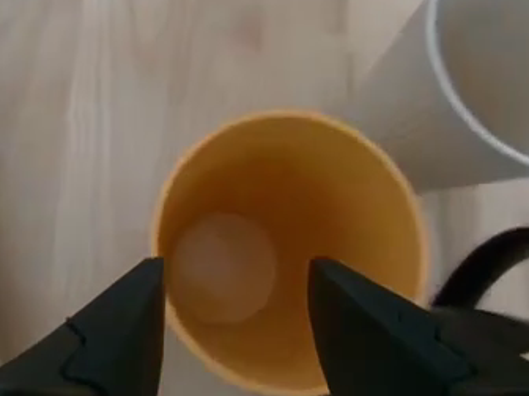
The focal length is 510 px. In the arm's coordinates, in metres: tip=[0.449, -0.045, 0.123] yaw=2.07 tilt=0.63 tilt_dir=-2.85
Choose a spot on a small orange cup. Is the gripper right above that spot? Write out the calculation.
Small orange cup: pixel (257, 227)
Going straight down, the gripper lands at: (172, 309)
Error right in the image ~ 0.038 m
Error up in the image ~ 0.037 m
Image right, in the arm's axes = (cos(yaw), sin(yaw)) = (cos(2.07), sin(2.07)) = (-0.479, 0.878)
Image up, in the arm's axes = (-sin(yaw), cos(yaw)) = (-0.878, -0.479)
Move = error right * image right + error up * image up = 0.038 * (-0.479, 0.878) + 0.037 * (-0.878, -0.479) = (-0.051, 0.016) m
Goal = tip + move = (0.449, -0.045) + (-0.051, 0.016) = (0.398, -0.029) m
Length of the move = sqrt((-0.051)**2 + 0.016**2) = 0.053 m
Lined up (within 0.02 m)? 0.053 >= 0.02, so no
